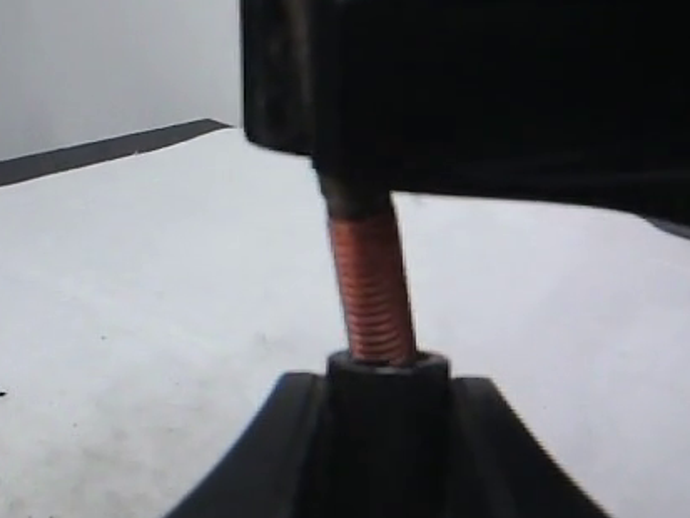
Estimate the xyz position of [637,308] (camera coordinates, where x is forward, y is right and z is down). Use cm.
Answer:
(60.4, 21.5, 3.6)

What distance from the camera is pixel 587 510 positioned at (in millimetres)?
82

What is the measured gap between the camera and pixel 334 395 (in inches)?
4.31

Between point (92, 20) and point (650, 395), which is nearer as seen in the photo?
point (650, 395)

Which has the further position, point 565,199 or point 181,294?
point 181,294

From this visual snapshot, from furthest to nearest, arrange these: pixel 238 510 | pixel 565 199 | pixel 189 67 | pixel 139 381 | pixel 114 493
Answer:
1. pixel 189 67
2. pixel 139 381
3. pixel 114 493
4. pixel 565 199
5. pixel 238 510

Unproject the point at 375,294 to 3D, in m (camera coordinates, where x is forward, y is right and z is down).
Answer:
(0.108, 0.004, 0.005)

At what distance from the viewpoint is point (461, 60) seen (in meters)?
0.091

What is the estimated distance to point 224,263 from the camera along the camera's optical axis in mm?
580

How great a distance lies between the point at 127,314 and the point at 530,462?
433 millimetres

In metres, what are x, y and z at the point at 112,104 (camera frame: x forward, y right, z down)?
(0.964, -0.269, -0.180)

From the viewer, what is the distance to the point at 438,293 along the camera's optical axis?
22.88 inches

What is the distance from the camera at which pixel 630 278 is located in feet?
2.153

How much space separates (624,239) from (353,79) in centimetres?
67.5

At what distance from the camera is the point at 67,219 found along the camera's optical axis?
2.006ft

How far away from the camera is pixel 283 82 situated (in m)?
0.101

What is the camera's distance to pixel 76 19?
0.946 meters

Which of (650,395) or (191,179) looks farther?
(191,179)

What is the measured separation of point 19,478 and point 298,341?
0.179 m

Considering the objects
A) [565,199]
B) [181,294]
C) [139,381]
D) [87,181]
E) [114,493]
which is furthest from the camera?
[87,181]

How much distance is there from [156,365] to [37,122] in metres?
0.690

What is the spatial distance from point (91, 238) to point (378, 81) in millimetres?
531
